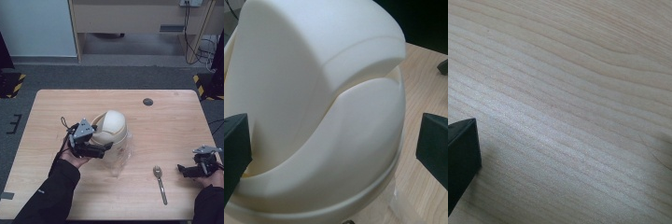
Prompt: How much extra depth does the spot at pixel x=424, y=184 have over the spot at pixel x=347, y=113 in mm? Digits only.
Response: 171

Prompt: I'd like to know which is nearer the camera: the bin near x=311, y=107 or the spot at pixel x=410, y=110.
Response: bin near x=311, y=107

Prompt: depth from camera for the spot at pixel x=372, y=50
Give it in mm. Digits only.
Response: 82

